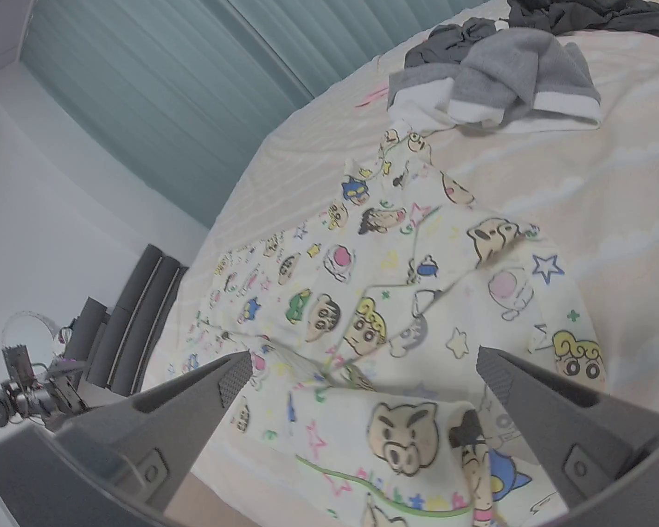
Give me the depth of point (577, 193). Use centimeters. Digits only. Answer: 13.3
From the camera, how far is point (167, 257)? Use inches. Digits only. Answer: 76.3
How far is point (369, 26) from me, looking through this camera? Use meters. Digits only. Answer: 0.913
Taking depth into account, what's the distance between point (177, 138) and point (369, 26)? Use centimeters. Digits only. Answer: 159.0
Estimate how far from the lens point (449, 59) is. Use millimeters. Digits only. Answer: 279
